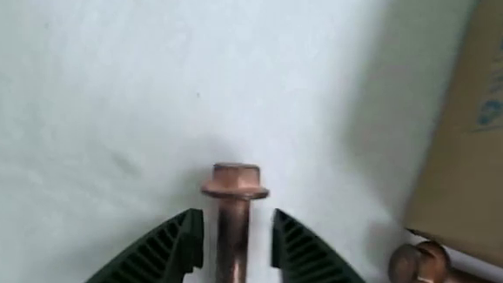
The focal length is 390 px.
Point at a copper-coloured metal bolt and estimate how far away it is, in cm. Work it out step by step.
Position in the image: (420, 271)
Edges: (389, 268), (488, 280)
Apparent size = √((488 - 389)² + (280 - 268)²) = 100 px
Actual size ≈ 3.1 cm
Depth = focal length × actual size / apparent size = 390 × 3.1 / 100 = 12.1 cm
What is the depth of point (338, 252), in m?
0.13
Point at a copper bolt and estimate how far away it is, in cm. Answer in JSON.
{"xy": [235, 183], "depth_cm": 11.1}
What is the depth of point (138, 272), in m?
0.10
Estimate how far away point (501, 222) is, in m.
0.10
